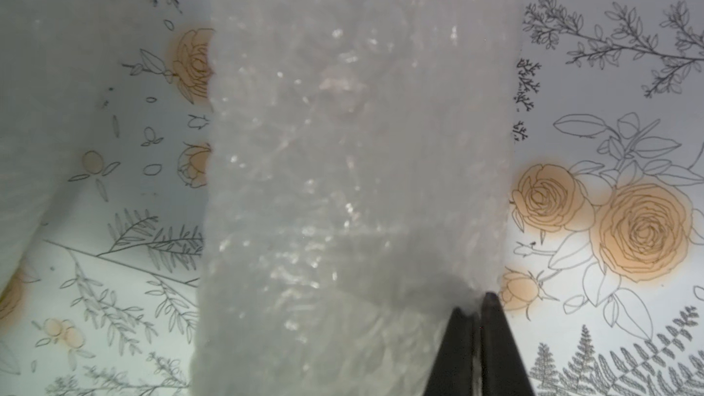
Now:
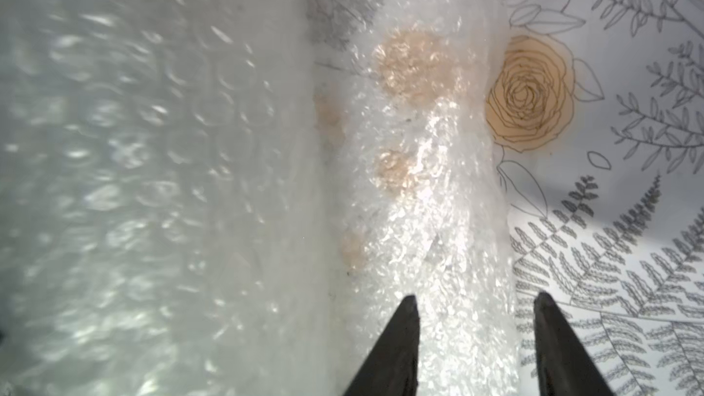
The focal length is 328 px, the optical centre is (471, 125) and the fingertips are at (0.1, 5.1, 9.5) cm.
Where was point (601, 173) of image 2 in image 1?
[703, 305]
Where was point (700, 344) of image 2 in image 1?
out of view
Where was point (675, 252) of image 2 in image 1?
out of view
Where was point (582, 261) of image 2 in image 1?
[676, 379]
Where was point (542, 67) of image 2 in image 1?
[666, 211]
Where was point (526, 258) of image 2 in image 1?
[627, 376]
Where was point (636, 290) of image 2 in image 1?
out of view
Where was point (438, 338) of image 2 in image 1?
out of view
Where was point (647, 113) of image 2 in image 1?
out of view
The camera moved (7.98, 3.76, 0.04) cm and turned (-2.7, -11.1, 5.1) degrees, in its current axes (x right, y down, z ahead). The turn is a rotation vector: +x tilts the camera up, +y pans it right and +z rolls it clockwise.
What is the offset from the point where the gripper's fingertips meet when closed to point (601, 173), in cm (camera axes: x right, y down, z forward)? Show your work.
Same point in image 1: (703, 305)
Lens distortion: small
Without the rotation = (703, 305) rotated by (2.7, 11.1, -5.1) degrees = (825, 289)
Shift in x = 825 − 601 = 224 px
Pixels from centre = 825 − 471 = 354 px
Depth = (focal length × move right − pixels from centre × move ahead) ÷ shift = (328 × 7.98 − 354 × 0.04) ÷ 224 = (2617.44 − 14.16) ÷ 224 = 2603.28 ÷ 224 = 11.6 cm
Right of the camera = (x − centre x) × depth ÷ focal length = (601 − 471) × 11.6 ÷ 328 = 4.6 cm
Down from the camera = (y − centre y) × depth ÷ focal length = (173 − 125) × 11.6 ÷ 328 = 1.7 cm
From the fingertips = (right, down, depth) − fingertips = (4.6, 1.7, 11.6) − (0.1, 5.1, 9.5) = (4.5, -3.4, 2.1) cm
Would closing now pinch that exact spot? no
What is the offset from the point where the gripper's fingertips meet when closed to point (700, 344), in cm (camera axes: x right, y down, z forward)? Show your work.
Same point in image 1: out of view, so can't triangulate
Estimated depth ≈ 11.9 cm
Right of the camera ≈ 8.3 cm
Down from the camera ≈ 7.4 cm
From the fingertips = (right, down, depth) − fingertips = (8.3, 7.4, 11.9) − (0.1, 5.1, 9.5) = (8.2, 2.3, 2.4) cm
Would closing now pinch that exact spot? no
